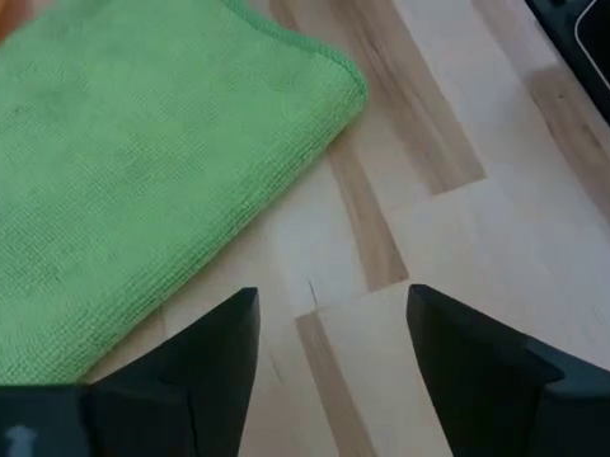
### Estimate how far from the lens point (445, 64) is. Give it in inches. Tell me briefly.
Seen from the camera, point (445, 64) lies at a depth of 6.9 inches.

### Now find how far point (445, 64) is from point (75, 112). Give it in inches. Tell me briefly.
A straight line from point (75, 112) to point (445, 64) would be 6.2 inches long.

### Is distance camera to point (75, 112) smaller than 14 inches?
yes

### the depth at point (586, 354)? Give it in inches. Tell me briefly.
The distance from the camera to point (586, 354) is 5.4 inches.

### Based on this photo, what's the distance between point (586, 354) and point (597, 198)? Give it in inches. Tell me briefly.
Between point (586, 354) and point (597, 198), the distance is 2.3 inches.

